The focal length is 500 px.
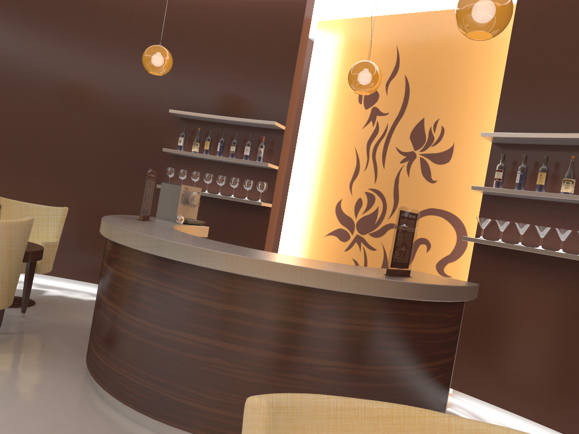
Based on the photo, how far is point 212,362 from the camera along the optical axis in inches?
107

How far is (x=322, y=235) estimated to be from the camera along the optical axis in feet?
19.8

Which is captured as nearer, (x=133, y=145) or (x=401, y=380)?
(x=401, y=380)

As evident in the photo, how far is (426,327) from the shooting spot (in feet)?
9.74

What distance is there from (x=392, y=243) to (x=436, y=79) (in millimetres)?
3146

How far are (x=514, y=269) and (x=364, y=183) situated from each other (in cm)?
213

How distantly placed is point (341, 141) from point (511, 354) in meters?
3.06

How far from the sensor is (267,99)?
5632 millimetres

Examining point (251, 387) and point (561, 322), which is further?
point (561, 322)

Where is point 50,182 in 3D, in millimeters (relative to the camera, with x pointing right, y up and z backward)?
(-2886, 420, -6058)

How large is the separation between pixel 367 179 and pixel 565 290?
2520mm

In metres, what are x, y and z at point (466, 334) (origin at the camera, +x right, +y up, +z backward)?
(1.51, -1.01, -4.28)

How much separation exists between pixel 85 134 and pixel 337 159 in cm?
306

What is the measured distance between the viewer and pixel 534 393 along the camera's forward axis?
3.85 m

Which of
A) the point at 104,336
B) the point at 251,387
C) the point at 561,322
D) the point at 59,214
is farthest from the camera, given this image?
the point at 59,214

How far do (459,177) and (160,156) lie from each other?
3405mm

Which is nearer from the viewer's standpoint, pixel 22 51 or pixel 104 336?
pixel 104 336

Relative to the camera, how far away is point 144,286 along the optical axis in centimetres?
294

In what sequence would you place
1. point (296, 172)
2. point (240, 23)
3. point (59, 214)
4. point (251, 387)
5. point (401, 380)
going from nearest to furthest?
point (251, 387) < point (401, 380) < point (59, 214) < point (240, 23) < point (296, 172)

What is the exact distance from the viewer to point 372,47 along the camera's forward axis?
588 cm

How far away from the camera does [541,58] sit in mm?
4098

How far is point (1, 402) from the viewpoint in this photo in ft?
9.52

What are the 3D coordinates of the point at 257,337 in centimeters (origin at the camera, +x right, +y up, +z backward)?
(-17, -65, -268)
